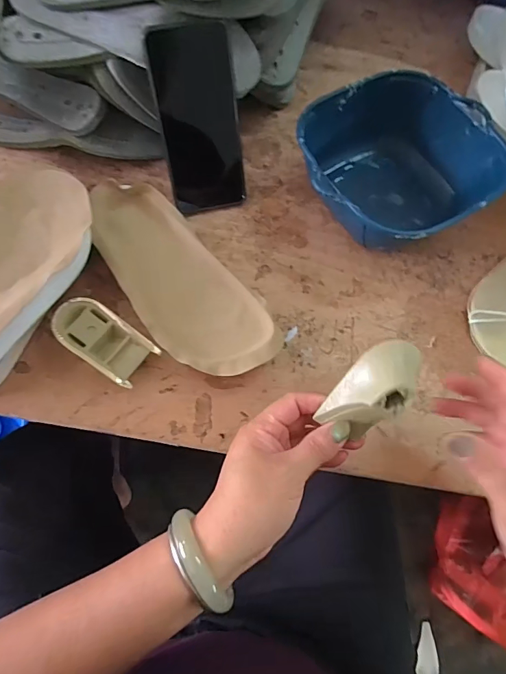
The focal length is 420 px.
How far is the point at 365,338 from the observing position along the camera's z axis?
412mm

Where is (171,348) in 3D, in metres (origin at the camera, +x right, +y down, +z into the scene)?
(-0.073, 0.010, 0.368)

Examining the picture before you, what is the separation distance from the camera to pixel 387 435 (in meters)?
0.38

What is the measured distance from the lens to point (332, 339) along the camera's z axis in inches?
16.19

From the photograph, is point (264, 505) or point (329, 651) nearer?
point (264, 505)

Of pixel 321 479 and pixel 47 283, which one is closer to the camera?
pixel 47 283

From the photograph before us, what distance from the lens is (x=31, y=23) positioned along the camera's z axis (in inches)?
15.82

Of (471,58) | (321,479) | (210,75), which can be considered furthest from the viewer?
(471,58)

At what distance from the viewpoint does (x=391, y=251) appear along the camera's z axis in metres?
0.45

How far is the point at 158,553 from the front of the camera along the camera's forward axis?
273 mm

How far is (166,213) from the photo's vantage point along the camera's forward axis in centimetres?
42.0

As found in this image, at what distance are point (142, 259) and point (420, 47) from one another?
49.9 cm

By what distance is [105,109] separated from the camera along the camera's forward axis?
17.28 inches

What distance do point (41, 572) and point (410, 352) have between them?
509 mm

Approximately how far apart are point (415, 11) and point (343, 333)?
53.2cm

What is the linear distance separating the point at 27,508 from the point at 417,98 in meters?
0.67

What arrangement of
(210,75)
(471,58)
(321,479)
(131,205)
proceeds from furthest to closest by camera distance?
(471,58) > (321,479) > (131,205) > (210,75)

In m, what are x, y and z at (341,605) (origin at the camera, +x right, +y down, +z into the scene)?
(0.090, 0.276, 0.426)

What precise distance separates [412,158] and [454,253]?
0.413 feet

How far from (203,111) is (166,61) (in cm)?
5.1

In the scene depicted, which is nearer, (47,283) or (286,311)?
(47,283)

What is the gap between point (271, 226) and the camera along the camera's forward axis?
18.08 inches

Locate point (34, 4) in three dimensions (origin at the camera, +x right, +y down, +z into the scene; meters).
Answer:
(-0.207, -0.315, 0.394)
